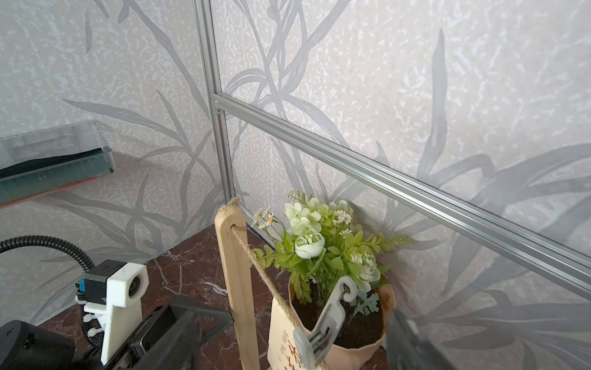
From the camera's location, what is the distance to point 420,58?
34.1 cm

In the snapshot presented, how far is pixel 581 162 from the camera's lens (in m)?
0.274

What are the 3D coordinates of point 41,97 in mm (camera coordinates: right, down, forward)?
(-509, -165, 486)

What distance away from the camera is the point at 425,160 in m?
0.392

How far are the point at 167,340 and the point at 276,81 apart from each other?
0.543 metres

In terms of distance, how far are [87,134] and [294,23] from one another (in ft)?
1.665

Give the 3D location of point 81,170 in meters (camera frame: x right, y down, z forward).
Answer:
(-0.445, -0.030, 0.511)

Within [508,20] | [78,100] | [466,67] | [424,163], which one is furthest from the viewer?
[78,100]

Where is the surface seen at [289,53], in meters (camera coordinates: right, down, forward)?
(-0.013, -0.248, 0.497)

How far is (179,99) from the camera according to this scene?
2.226ft

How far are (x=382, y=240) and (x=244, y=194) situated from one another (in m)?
0.553

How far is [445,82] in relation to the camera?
0.332 metres

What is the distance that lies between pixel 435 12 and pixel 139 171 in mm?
733

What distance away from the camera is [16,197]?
0.446m

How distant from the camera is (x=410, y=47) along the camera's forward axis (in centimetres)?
34.3

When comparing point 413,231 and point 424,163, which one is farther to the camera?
point 413,231

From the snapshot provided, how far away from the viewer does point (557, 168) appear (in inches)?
11.39

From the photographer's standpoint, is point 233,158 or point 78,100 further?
point 233,158

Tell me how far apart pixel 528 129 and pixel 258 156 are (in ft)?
1.883

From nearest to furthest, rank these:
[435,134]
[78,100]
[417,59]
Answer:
[417,59]
[435,134]
[78,100]

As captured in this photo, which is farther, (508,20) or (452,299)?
(452,299)

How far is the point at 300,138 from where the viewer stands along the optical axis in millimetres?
526

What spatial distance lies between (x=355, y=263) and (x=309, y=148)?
0.228 m
